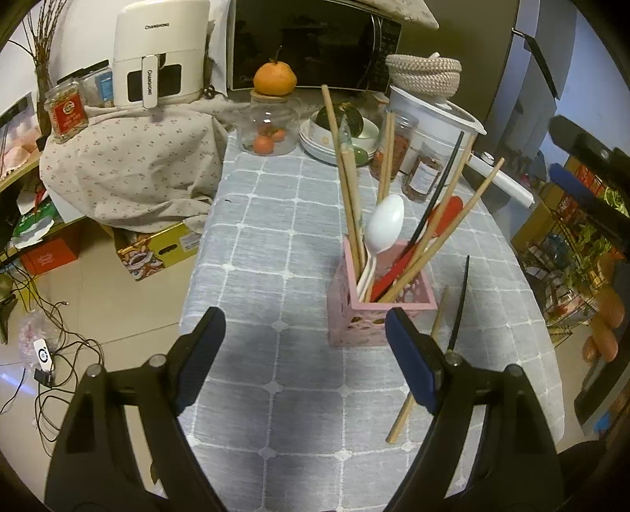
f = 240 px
How far is it from the white spoon at <387, 223> over to the white pot at <429, 122> (cm)? Leave out the unit. 33.5
The microwave at <315, 43> or the red spatula at <449, 212>: which one is farther away from the camera? microwave
Would you say the pink lattice holder at <378, 311> is behind pixel <364, 251>, depth-wise, from the camera's view? (Y/N) N
What's the camera depth reading for the white spoon at <387, 223> (cm)? Leave out the unit. 18.4
Please identify which of pixel <416, 304> and the grey checked tablecloth at <275, 236> is nearest the camera. pixel <416, 304>
What distance separates the white pot at <429, 122> from the camera (cm)? Leave out the unit. 37.1
Is pixel <243, 327> less than 40 cm out from the lens? (Y/N) Y
Who's farther from the camera here, pixel <291, 426> or pixel <328, 355>? pixel <328, 355>
